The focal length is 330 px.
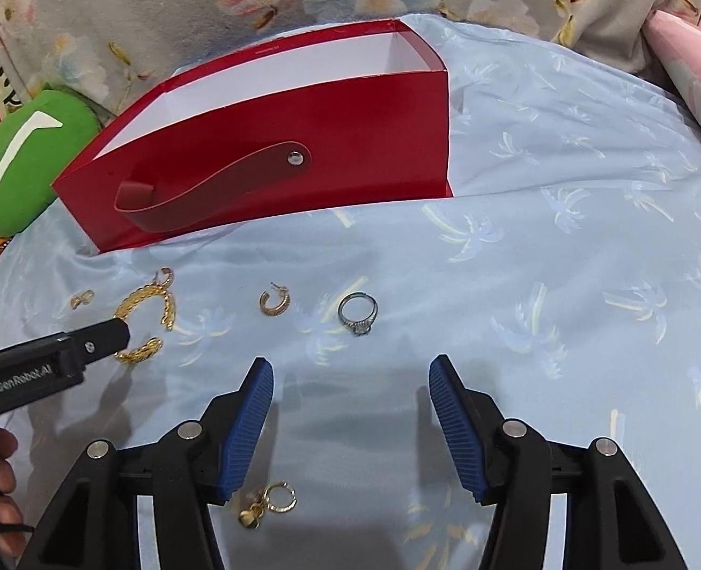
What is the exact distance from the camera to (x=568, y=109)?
28.8 cm

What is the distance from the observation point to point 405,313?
167 mm

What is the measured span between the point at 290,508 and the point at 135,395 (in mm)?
115

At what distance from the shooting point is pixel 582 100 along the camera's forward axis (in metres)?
0.303

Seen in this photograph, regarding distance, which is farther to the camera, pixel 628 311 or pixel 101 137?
pixel 101 137

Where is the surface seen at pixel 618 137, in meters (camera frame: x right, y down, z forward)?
(0.292, -0.159, 0.247)

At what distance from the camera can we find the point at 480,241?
0.188 m

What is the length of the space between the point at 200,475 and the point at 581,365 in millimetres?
160

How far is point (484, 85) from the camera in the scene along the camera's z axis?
32.0cm

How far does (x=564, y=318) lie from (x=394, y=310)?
0.091 meters

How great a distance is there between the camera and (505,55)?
0.329 metres

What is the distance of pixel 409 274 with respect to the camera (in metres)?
0.182

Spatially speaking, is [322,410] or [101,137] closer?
[322,410]

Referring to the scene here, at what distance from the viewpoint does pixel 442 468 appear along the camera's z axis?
0.117 m

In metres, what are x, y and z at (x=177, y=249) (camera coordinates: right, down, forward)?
(-0.130, -0.027, 0.226)

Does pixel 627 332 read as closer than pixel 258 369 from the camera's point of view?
No

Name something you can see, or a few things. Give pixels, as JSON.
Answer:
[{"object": "floral blanket", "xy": [188, 2]}, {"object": "silver ring", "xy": [358, 313]}]

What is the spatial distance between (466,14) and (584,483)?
0.613m
